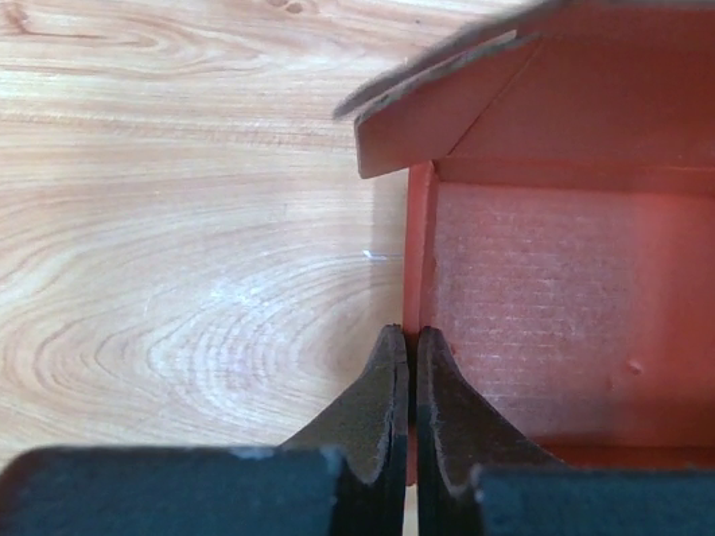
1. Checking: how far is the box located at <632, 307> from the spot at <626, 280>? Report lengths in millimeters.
Best guess: 8 millimeters.
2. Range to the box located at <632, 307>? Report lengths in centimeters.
About 16.0 centimeters from the camera.
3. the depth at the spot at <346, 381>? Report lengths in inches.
Close to 6.5 inches.
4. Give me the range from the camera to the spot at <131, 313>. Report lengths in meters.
Around 0.168 meters.
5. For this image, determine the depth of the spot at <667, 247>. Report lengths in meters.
Estimated at 0.159 meters.
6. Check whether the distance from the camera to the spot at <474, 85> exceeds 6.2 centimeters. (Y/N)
Y.
